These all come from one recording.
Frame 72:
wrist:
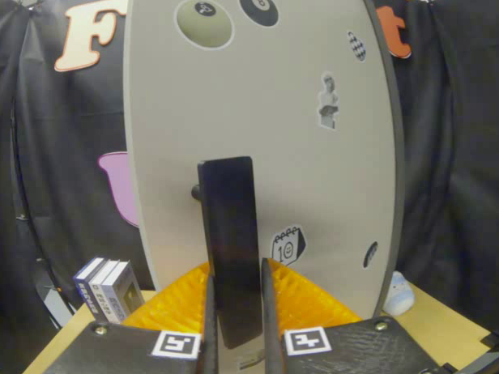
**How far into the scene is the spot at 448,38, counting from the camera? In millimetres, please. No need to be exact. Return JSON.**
{"value_mm": 634}

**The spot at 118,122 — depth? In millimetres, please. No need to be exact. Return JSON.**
{"value_mm": 617}

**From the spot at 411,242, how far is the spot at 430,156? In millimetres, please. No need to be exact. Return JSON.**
{"value_mm": 369}

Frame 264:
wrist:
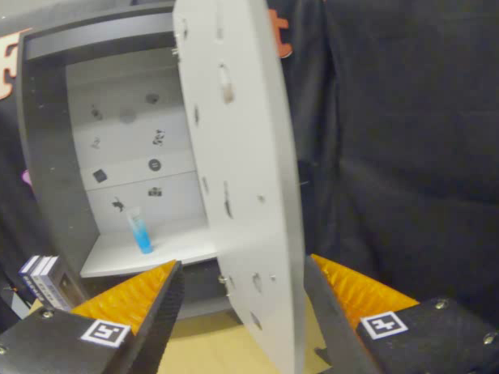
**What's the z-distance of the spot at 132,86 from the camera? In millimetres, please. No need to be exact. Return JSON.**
{"value_mm": 662}

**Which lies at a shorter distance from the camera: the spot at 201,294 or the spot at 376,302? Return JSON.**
{"value": "spot at 376,302"}

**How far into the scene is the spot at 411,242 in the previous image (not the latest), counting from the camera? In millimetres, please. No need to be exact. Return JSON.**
{"value_mm": 850}

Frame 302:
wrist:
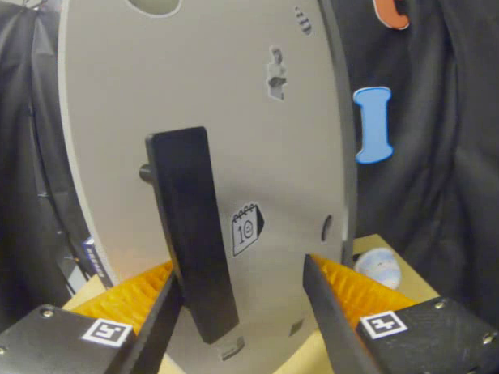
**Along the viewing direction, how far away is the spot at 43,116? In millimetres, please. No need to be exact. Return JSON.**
{"value_mm": 728}

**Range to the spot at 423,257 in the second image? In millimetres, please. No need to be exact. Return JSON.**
{"value_mm": 828}

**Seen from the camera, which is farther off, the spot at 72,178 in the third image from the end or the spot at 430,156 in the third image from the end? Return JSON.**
{"value": "spot at 430,156 in the third image from the end"}

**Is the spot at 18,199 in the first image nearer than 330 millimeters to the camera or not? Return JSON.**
{"value": false}

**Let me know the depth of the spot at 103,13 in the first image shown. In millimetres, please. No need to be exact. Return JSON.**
{"value_mm": 516}

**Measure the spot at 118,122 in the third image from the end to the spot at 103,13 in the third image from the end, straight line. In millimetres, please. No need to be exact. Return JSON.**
{"value_mm": 393}

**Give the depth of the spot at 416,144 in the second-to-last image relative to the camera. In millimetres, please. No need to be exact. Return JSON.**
{"value_mm": 794}

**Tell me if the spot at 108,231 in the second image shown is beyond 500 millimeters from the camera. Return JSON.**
{"value": true}

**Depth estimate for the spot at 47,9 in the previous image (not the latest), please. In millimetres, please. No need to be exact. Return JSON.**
{"value_mm": 454}

